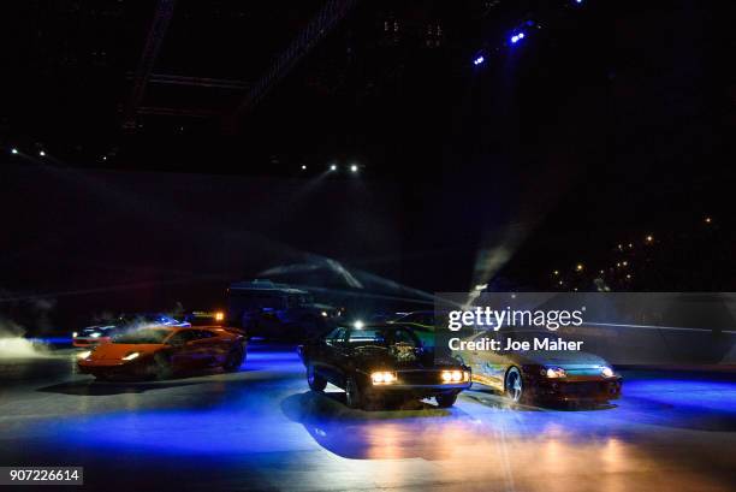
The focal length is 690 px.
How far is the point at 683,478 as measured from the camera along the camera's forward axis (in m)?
7.05

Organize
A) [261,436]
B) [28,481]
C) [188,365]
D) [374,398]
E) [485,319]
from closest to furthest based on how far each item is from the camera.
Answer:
1. [28,481]
2. [261,436]
3. [374,398]
4. [188,365]
5. [485,319]

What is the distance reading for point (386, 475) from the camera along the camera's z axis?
702 cm

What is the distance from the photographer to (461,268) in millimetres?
32562

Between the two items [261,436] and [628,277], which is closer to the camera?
[261,436]

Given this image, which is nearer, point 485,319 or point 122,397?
point 122,397

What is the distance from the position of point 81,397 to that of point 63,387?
59.9 inches

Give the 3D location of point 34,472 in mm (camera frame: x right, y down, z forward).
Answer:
(-3368, 2282, 7008)

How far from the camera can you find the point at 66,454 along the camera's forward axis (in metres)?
7.77

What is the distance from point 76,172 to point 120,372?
18.8 m

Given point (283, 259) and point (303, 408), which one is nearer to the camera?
point (303, 408)

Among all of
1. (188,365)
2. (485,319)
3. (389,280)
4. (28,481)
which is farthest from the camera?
(389,280)

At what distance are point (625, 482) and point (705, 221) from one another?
803 inches

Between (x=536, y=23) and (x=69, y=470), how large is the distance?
13.8 metres

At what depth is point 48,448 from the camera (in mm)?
8055

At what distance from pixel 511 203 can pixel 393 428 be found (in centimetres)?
2039

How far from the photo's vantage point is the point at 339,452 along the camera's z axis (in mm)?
8023

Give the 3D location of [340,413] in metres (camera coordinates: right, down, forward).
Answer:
(-0.42, 2.62, 10.88)

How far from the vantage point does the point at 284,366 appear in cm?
1834

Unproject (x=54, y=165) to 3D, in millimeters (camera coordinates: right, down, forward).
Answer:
(-13514, -3476, 29953)

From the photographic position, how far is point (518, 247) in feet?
102

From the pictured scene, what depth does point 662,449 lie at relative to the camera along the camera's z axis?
8.45 m

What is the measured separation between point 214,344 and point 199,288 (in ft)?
55.5
